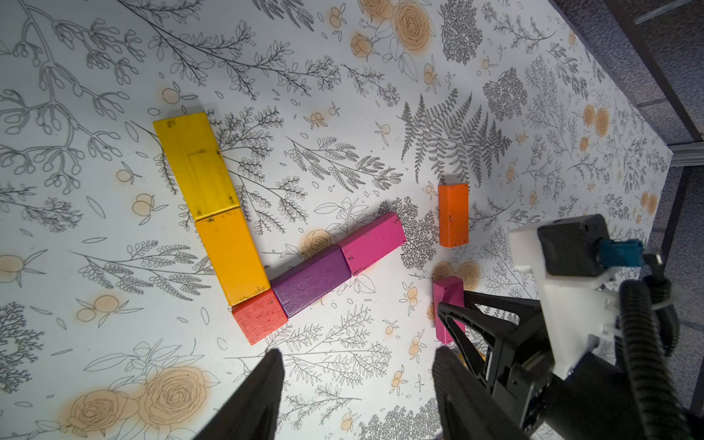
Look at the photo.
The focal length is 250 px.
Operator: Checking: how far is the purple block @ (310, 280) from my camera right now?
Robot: Approximately 19.6 centimeters.
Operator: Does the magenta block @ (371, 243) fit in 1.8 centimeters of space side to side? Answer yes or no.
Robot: No.
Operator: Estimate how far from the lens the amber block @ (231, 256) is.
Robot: Approximately 17.0 centimeters.
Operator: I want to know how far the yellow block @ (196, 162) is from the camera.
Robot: Approximately 15.6 centimeters.
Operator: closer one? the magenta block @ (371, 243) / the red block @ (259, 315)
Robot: The red block.
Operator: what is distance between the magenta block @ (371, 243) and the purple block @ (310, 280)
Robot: Approximately 6.0 centimeters.
